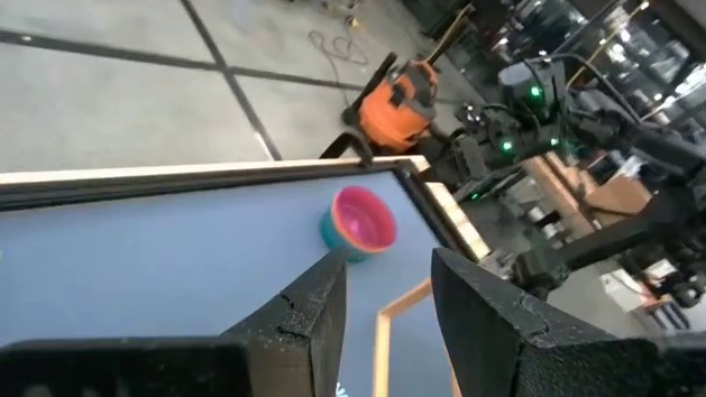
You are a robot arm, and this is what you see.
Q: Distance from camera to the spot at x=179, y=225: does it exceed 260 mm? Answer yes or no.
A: Yes.
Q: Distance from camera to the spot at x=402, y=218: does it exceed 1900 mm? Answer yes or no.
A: No.
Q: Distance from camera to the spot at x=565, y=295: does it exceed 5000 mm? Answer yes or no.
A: No.
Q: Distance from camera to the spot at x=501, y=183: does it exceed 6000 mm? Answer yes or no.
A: No.
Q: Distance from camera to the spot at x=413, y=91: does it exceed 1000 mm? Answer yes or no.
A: Yes.
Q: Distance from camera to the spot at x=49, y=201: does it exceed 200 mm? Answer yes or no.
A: Yes.
